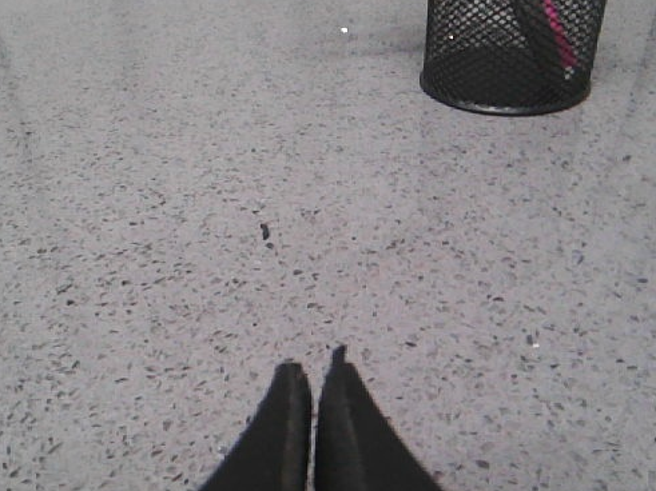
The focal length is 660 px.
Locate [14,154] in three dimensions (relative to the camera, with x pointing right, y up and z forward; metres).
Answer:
(-0.139, 0.041, 0.290)

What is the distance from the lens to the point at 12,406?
17.6 cm

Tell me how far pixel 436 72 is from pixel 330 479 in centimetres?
25.7

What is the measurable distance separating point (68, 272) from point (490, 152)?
171 mm

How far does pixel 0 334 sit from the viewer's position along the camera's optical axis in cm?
19.8

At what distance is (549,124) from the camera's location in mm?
293

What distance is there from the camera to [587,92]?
312 mm

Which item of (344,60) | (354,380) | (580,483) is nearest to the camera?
(354,380)

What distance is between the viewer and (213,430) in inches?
6.59

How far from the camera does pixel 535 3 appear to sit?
0.905ft

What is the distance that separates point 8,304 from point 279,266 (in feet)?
0.28

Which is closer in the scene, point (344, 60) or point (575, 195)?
point (575, 195)

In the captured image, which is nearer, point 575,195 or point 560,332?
point 560,332

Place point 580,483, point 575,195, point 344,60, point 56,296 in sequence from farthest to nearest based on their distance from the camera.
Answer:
point 344,60 → point 575,195 → point 56,296 → point 580,483

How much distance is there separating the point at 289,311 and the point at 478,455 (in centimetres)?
7.0

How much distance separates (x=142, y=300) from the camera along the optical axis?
0.680 ft

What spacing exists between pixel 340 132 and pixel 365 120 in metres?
0.02

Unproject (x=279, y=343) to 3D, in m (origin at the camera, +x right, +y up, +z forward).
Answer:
(-0.014, -0.028, 0.191)

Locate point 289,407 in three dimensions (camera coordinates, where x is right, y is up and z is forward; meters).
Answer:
(-0.006, -0.023, 0.095)

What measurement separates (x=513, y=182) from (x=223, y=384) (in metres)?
0.14

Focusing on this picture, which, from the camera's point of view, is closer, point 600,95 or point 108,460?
point 108,460

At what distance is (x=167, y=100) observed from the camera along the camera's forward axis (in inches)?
13.00

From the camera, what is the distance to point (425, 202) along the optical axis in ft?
0.81
